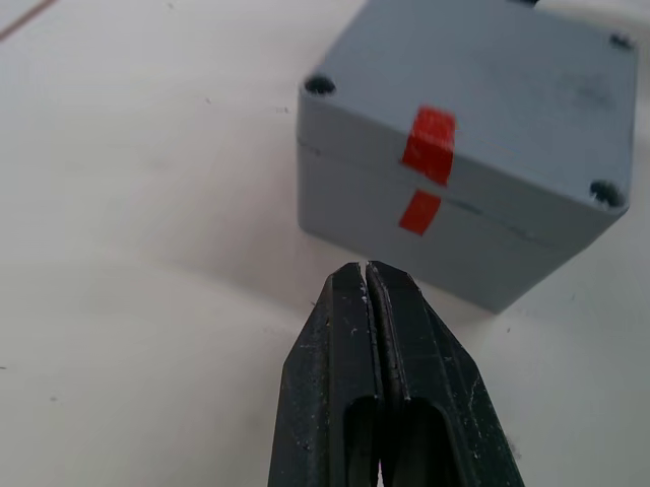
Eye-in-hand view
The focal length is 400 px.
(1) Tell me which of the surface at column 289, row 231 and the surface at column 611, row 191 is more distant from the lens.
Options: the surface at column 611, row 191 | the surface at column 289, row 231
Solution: the surface at column 289, row 231
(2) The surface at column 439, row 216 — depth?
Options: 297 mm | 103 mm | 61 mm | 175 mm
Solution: 103 mm
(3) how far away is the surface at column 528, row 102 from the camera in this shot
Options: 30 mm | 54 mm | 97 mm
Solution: 97 mm
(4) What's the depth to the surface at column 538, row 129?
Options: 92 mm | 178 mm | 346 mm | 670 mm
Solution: 92 mm
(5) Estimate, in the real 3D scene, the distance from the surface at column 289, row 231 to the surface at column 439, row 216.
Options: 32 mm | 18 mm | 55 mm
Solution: 55 mm
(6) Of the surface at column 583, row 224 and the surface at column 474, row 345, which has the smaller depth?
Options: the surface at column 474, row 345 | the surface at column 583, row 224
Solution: the surface at column 583, row 224
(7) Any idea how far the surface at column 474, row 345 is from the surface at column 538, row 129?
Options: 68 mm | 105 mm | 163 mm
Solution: 68 mm
